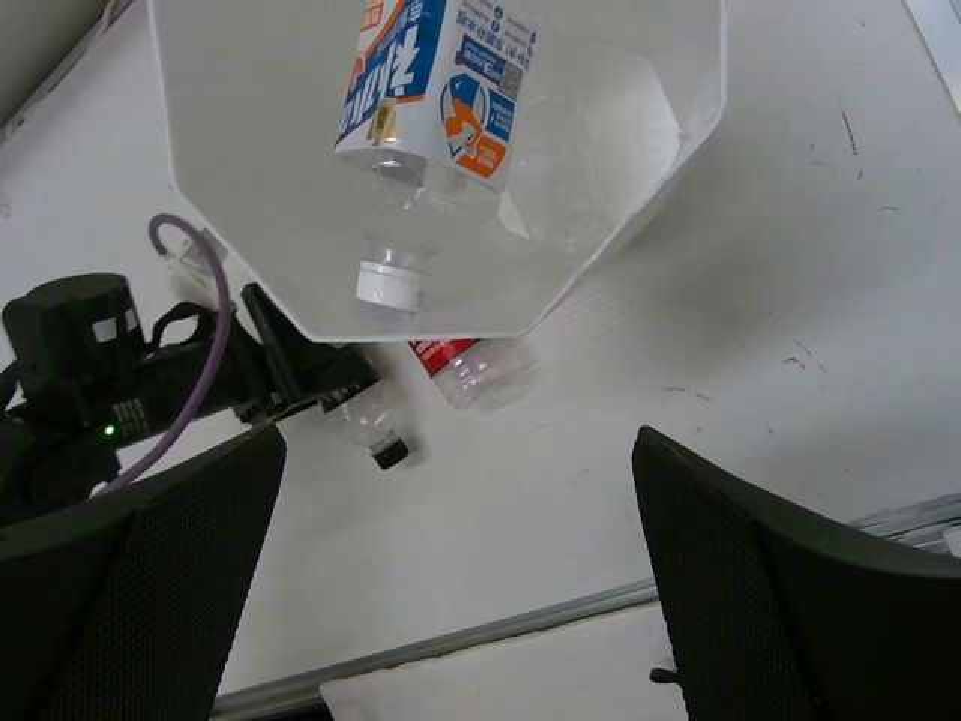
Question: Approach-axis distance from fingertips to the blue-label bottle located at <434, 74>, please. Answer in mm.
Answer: 141 millimetres from the fingertips.

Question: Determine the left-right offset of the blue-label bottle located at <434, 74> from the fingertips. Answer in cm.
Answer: That's 1.2 centimetres left.

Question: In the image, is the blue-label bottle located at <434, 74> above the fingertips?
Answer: Yes.

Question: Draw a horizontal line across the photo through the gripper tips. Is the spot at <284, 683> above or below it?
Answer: The spot at <284, 683> appears below the gripper tips in the photo.

